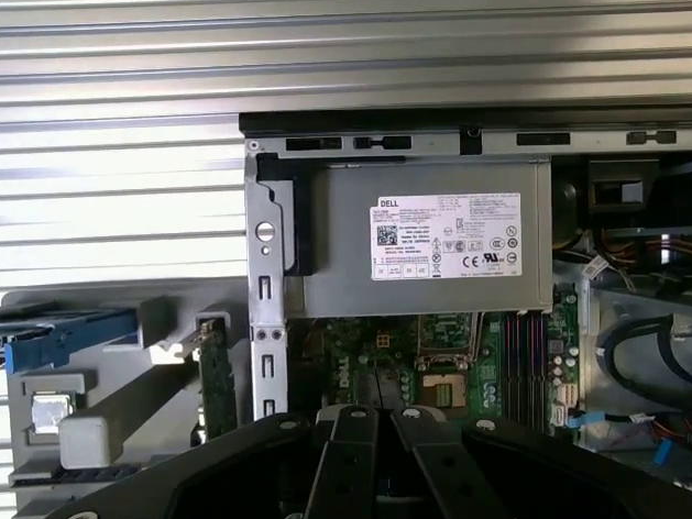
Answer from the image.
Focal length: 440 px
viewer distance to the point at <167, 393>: 34.3 centimeters.
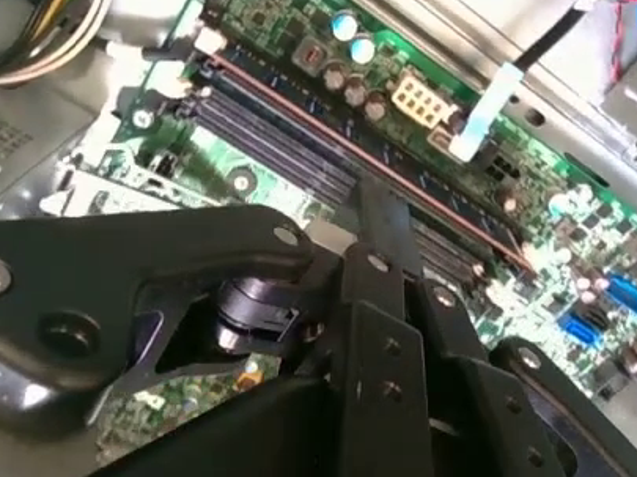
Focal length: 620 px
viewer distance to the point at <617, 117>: 22.3 centimeters.
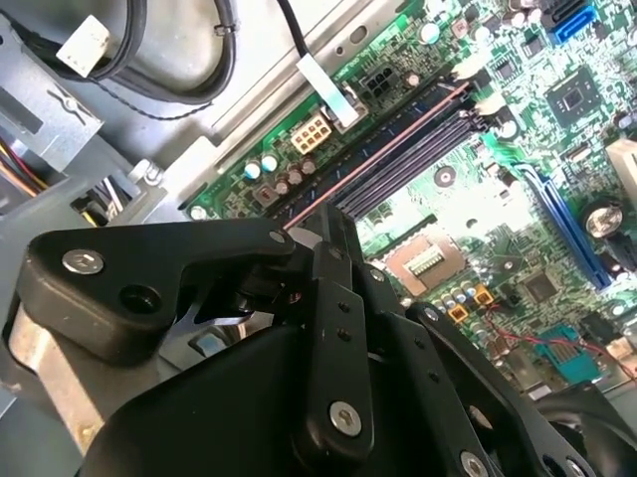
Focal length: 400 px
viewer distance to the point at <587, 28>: 18.1 centimeters.
